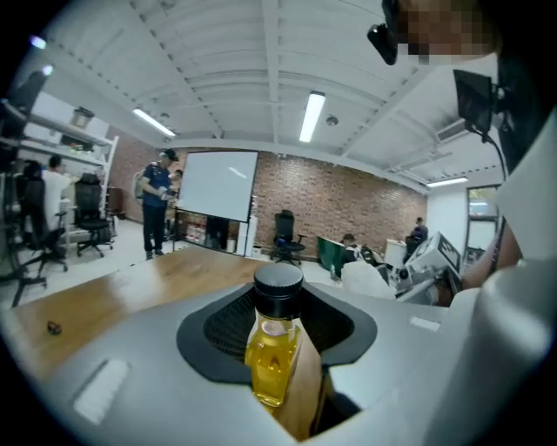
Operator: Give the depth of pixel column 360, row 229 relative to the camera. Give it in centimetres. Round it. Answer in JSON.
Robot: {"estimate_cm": 310}
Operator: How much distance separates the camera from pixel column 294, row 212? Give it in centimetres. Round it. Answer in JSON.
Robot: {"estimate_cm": 309}
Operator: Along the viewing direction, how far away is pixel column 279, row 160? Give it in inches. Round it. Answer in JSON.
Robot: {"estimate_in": 122}
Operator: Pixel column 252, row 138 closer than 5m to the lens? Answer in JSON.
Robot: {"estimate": true}
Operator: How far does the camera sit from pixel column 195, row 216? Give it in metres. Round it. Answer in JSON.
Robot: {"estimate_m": 2.68}
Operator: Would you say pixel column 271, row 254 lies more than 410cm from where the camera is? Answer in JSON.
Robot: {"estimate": false}
